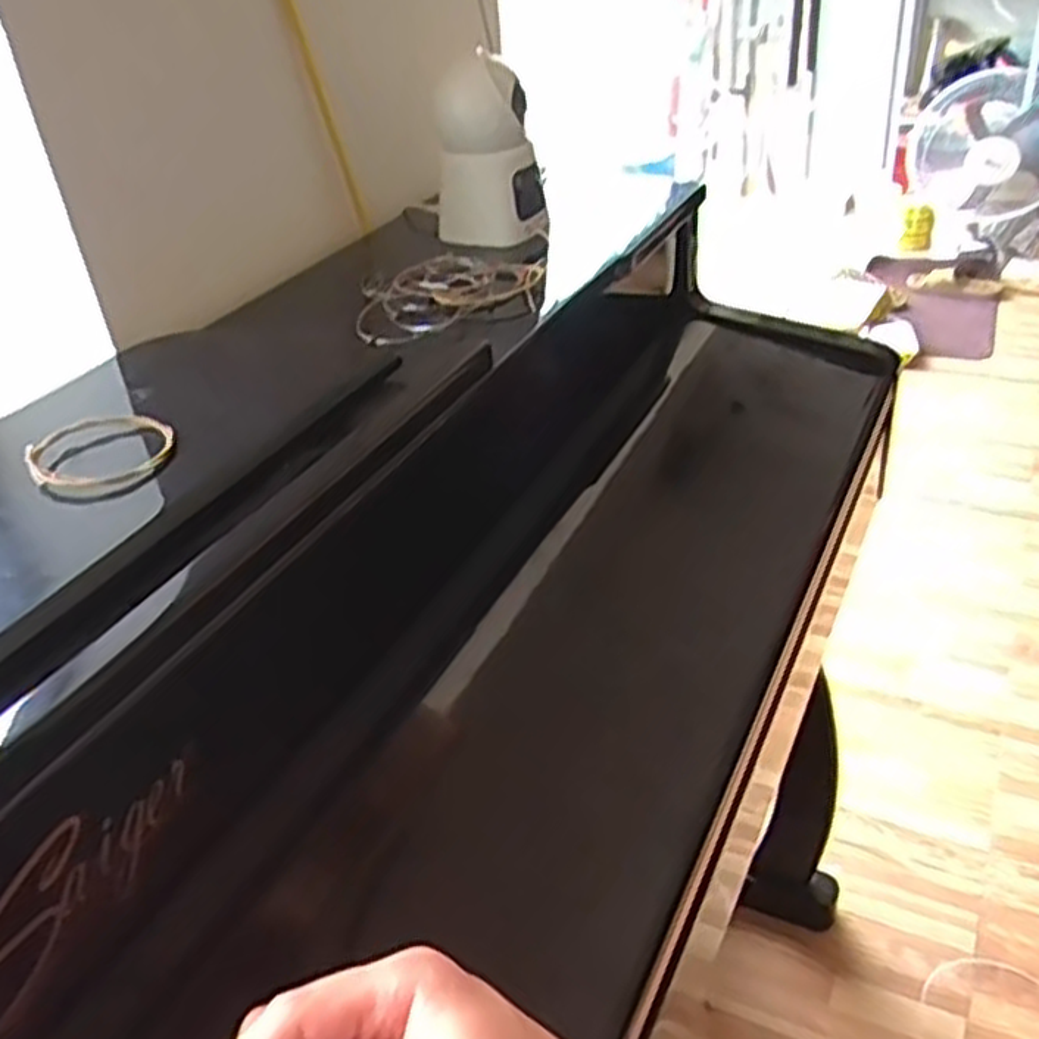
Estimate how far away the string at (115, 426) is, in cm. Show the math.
Edge pixels: (23, 460), (174, 445)
Actual size ≈ 7.3 cm
Size in the image = √((174 - 23)² + (460 - 445)²) = 152 px
Focal length ≈ 960 px
Depth = focal length × actual size / size in the image = 960 × 7.3 / 152 = 46.1 cm
